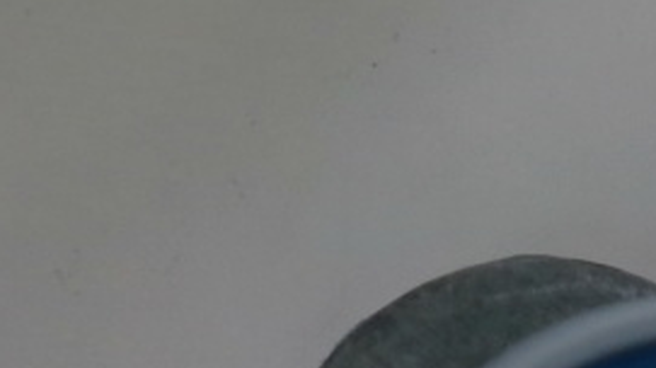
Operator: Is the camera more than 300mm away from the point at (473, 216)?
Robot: No
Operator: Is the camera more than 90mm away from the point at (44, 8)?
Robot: Yes
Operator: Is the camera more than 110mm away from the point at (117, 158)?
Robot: Yes
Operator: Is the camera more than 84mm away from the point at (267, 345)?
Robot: Yes
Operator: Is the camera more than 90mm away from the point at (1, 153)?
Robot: Yes
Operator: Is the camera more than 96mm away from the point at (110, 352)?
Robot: Yes
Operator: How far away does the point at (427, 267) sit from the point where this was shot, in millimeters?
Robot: 170mm from the camera.
